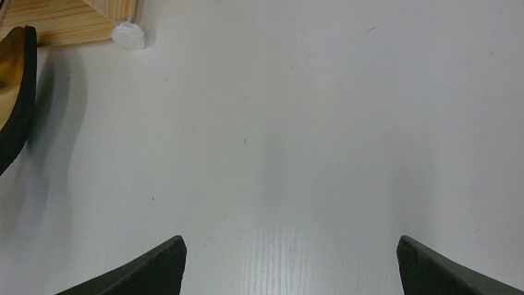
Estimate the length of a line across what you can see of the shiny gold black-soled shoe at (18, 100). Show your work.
Real size ≈ 14.8 cm
Endpoints: (18, 27), (18, 154)
Apparent size = 154 - 27 = 127 px
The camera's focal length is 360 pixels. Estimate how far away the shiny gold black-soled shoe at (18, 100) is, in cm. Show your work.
Depth = focal length · real size / apparent size = 360 · 14.8 / 127 = 42.0 cm
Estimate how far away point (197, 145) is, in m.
0.382
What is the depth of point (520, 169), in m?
0.288
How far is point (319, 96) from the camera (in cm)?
35.0
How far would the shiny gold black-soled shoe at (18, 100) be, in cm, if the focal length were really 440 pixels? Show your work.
Depth = focal length · real size / apparent size = 440 · 14.8 / 127 = 51.3 cm
